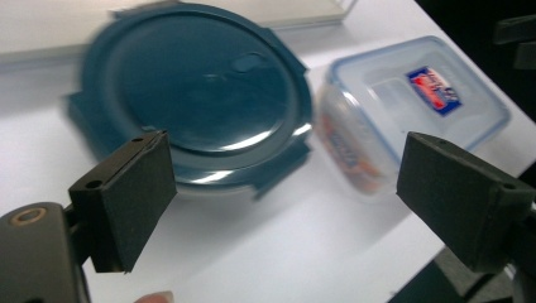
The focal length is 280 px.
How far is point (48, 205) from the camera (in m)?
0.067
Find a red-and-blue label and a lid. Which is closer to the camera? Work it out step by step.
Red-and-blue label: pixel (432, 87), depth: about 25.3 cm
Lid: pixel (192, 73), depth: about 17.4 cm
Depths: 17.4 < 25.3
Closer: lid
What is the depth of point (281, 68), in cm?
20.5
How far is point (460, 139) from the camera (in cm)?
23.3
